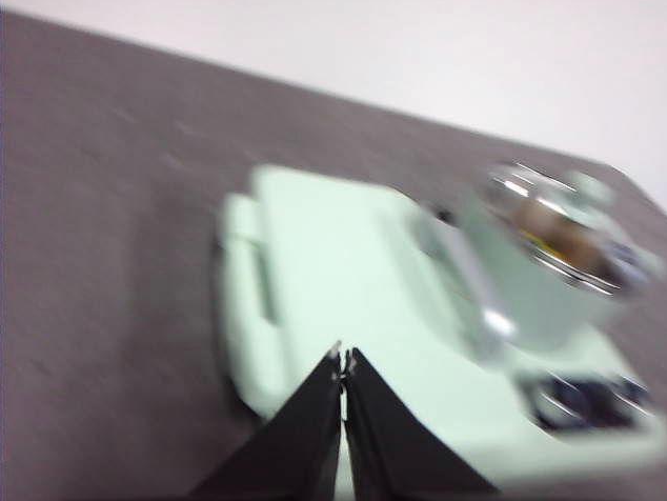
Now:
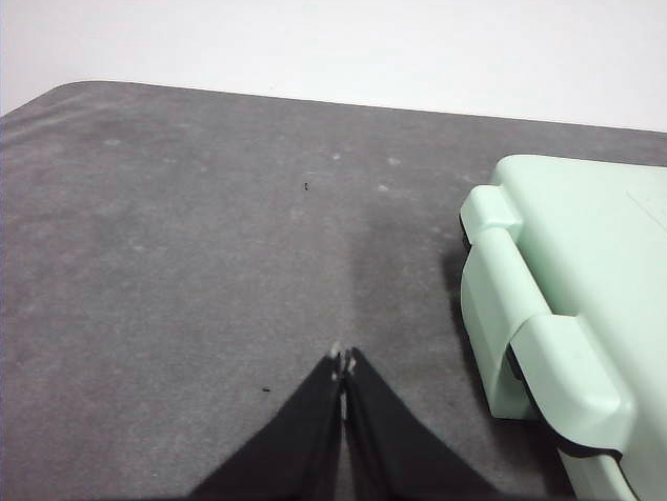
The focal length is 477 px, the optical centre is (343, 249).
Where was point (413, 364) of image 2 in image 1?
[175, 341]
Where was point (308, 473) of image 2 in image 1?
on the gripper
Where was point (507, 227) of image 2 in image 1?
[250, 239]
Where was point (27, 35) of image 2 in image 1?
out of view
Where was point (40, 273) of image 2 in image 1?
out of view
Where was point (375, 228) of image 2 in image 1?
[157, 207]
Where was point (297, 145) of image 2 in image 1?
[82, 98]
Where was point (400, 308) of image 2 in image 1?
[170, 290]
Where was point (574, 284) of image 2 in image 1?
[281, 298]
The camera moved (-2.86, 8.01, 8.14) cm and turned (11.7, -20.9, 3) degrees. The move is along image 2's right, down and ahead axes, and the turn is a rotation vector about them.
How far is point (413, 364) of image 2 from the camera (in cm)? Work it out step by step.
Same point in image 1: (175, 341)
Lens distortion: small
With the camera's turn undone = (175, 341) rotated by (-11.7, 20.9, -3) degrees = (359, 444)
Parallax in y = 444 - 364 = 80 px
Pixels from centre = 444 - 249 = 195 px
Depth = (focal length × move down - pixels from centre × move ahead) / parallax = (477 × 8.01 - 195 × 8.14) / 80 = (3820.77 - 1587.3) / 80 = 2233.47 / 80 = 27.9 cm
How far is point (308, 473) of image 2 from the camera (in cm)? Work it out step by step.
Same point in image 1: it moves with the camera, so can't triangulate
Estimated depth ≈ 7.4 cm
